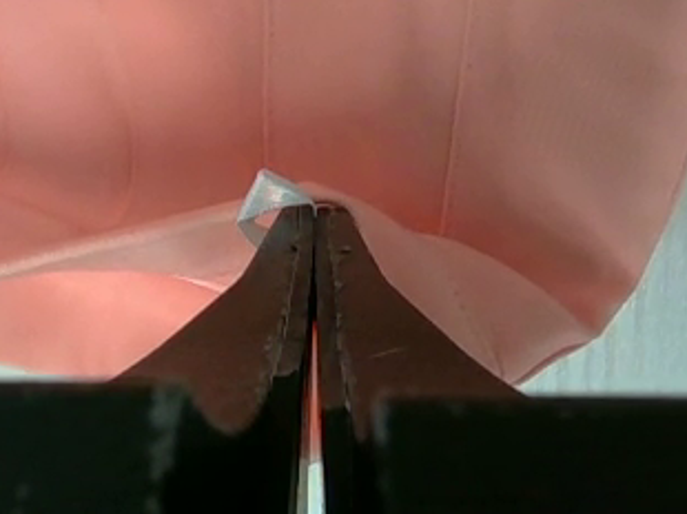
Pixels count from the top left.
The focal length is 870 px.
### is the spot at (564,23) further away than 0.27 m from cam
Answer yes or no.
no

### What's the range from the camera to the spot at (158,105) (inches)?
about 7.3 in

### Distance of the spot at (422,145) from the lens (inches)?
about 6.8 in

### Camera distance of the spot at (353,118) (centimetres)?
about 17.4 cm

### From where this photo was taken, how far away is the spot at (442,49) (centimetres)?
about 16.3 cm

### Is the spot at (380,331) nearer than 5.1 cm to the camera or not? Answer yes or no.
no

